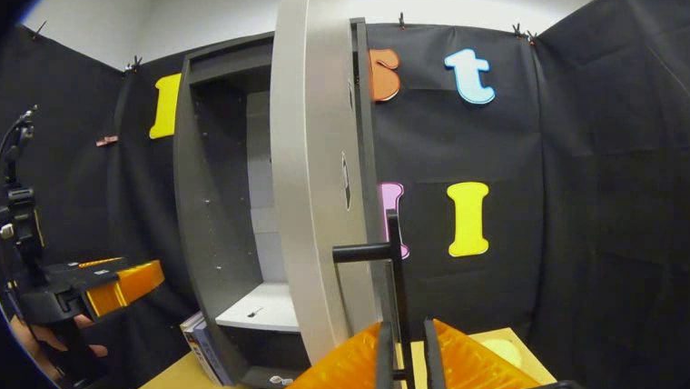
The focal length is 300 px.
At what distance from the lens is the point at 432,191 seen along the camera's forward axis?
68.6cm

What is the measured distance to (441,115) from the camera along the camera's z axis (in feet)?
2.239

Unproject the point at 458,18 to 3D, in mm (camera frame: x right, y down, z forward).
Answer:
(320, -619, 694)

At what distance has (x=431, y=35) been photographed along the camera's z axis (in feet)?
2.244

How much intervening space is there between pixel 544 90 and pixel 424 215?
0.523 m

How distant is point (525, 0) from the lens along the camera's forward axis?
686 millimetres

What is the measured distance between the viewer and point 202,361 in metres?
0.327

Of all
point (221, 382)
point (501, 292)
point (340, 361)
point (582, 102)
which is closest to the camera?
point (340, 361)

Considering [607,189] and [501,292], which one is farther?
[501,292]

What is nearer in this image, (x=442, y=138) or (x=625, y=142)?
(x=625, y=142)

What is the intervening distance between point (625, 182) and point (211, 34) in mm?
1296

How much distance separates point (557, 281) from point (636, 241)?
11.06 inches

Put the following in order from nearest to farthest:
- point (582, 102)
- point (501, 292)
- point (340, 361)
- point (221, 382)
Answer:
point (340, 361)
point (221, 382)
point (582, 102)
point (501, 292)

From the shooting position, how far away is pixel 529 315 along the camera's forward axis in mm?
652

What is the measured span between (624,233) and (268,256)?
0.672 m

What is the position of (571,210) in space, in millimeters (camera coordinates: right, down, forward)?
(534, 47, 541)

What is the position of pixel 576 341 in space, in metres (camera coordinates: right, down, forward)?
(0.534, 0.419, 0.452)

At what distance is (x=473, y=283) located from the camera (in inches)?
26.55

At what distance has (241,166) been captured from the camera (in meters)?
0.443

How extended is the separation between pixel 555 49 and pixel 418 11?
1.416 feet

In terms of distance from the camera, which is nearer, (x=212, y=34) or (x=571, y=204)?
(x=571, y=204)

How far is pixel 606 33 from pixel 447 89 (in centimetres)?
45.3

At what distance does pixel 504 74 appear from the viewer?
0.662 meters
